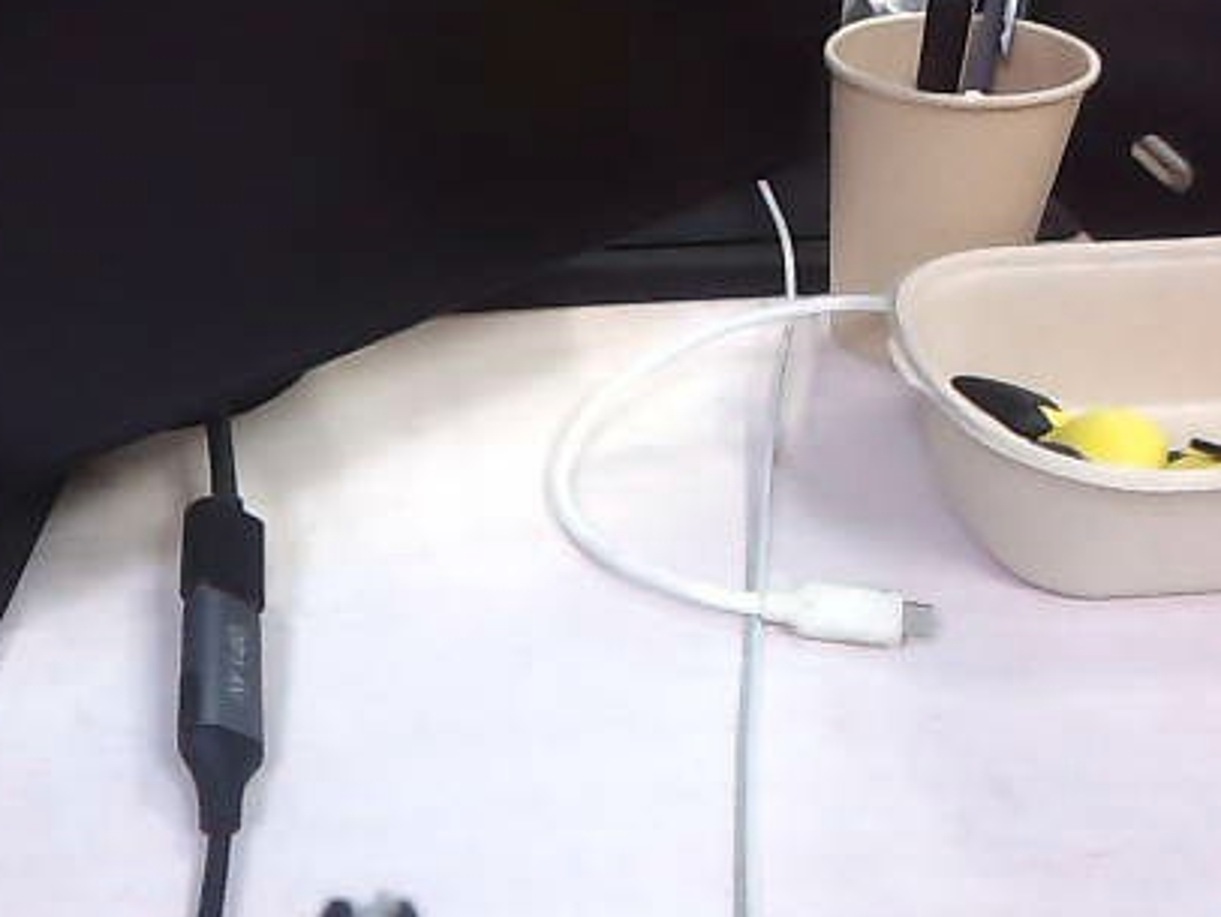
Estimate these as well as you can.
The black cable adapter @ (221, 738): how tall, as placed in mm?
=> roughly 23mm
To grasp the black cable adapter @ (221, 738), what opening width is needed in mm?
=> roughly 17mm
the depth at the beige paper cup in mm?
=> roughly 386mm
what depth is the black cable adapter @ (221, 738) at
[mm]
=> roughly 280mm
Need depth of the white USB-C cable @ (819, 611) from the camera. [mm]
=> roughly 318mm
